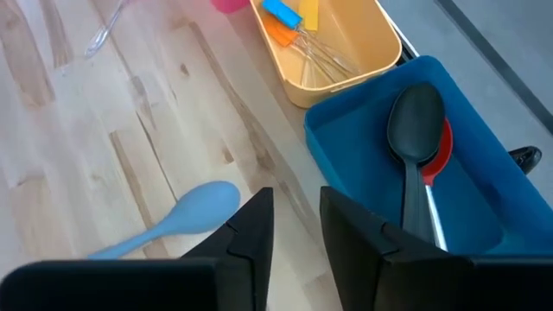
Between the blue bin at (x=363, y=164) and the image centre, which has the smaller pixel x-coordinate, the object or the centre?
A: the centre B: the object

A: the centre

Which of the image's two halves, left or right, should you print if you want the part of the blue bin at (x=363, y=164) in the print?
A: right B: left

A: right

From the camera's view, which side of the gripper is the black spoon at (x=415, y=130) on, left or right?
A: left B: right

B: right

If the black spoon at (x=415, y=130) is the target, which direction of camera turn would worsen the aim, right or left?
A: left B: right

A: left

